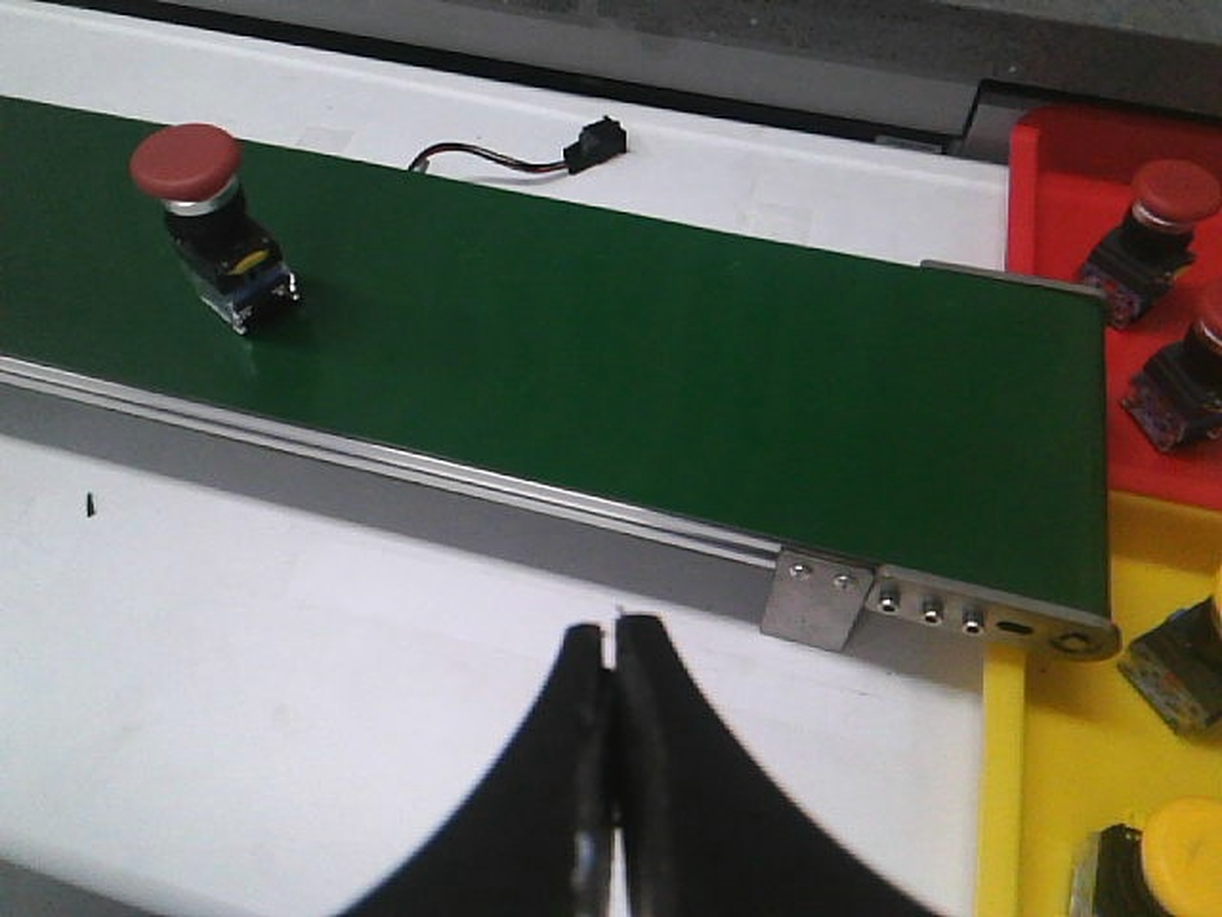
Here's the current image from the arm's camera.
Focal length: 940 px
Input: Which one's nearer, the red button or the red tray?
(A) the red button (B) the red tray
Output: A
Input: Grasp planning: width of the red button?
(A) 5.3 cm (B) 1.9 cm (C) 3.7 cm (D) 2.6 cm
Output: C
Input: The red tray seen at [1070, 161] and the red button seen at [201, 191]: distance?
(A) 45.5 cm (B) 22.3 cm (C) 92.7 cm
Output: A
